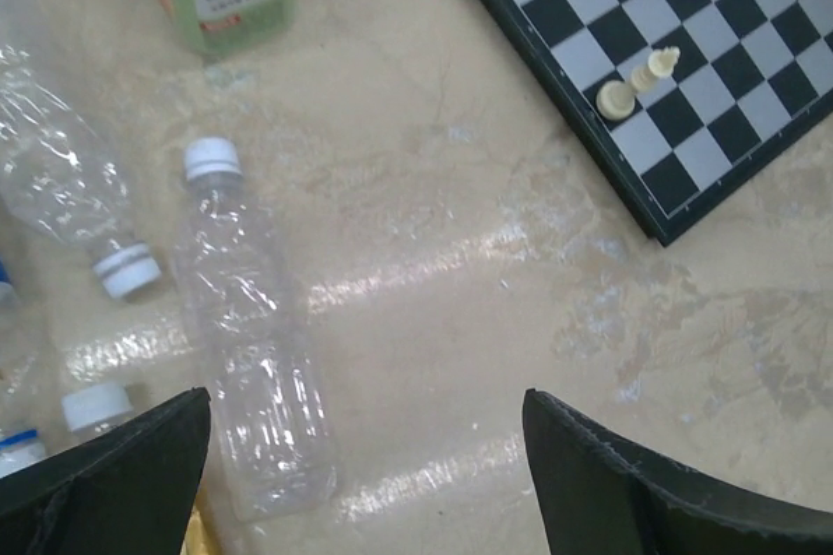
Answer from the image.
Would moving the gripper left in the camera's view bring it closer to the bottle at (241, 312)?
Yes

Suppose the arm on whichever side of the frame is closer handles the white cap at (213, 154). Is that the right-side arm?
No

